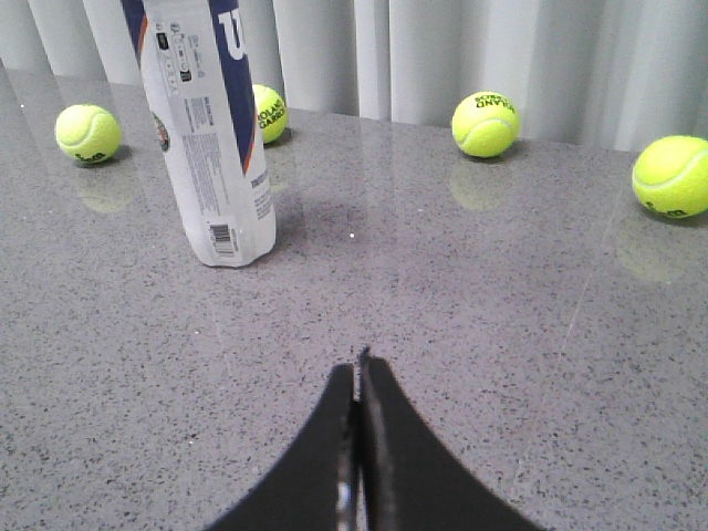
0.8 m — is the can at 210,133 closer than that to the camera? Answer yes or no. yes
0.6 m — is the spot at pixel 20,33 closer than that to the camera? Answer yes or no. no
0.6 m — is the spot at pixel 479,449 closer than that to the camera? Answer yes or no. yes
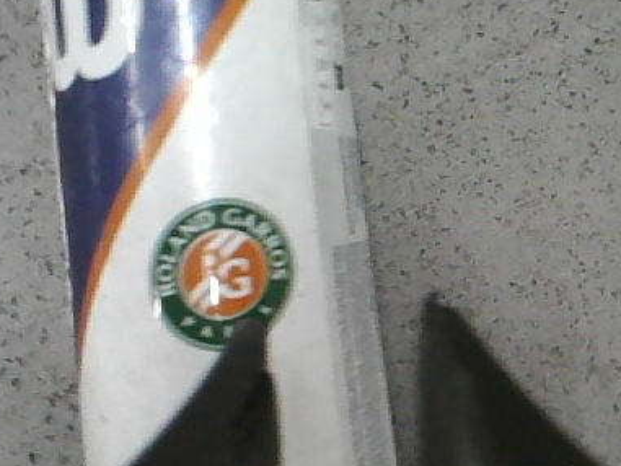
0.064 m — is the tennis can at 209,108 closer than that to the camera? Answer yes or no. no
0.06 m — is the spot at pixel 431,333 closer than that to the camera? Answer yes or no. no
0.25 m — is the spot at pixel 183,254 closer than that to the camera? Answer yes or no. yes
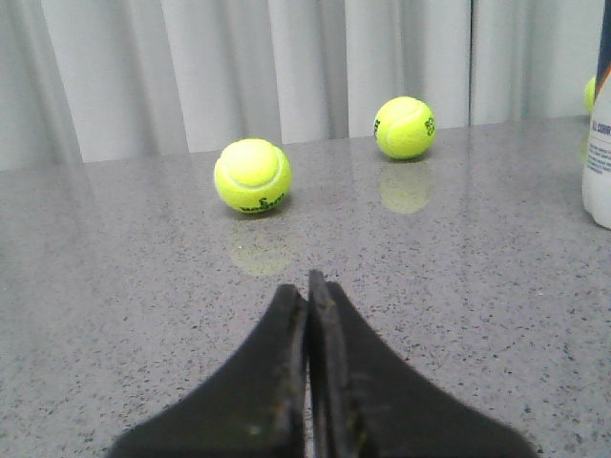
0.6 m — is the table at 476,285 closer than that to the camera? Answer yes or no. yes
0.33 m — is the spot at pixel 564,179 closer than that to the camera? Answer yes or no. no
0.3 m — is the spot at pixel 301,31 closer than that to the camera? Answer yes or no. no
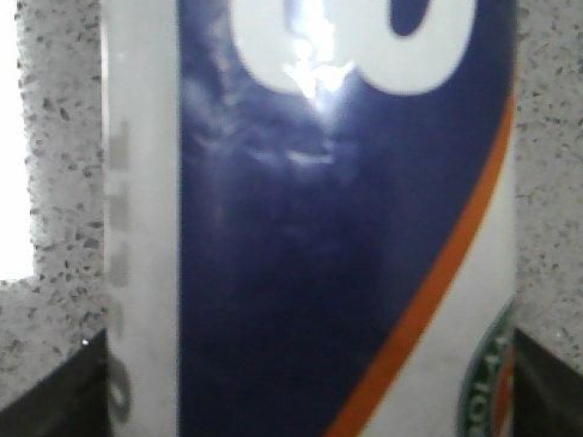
0.41 m — is the spot at pixel 554,190 closer than that to the camera? Answer yes or no. yes
0.2 m — is the spot at pixel 352,310 closer than that to the camera? Answer yes or no. yes
0.1 m — is the can at 307,217 closer than that to the camera? Answer yes or no. yes
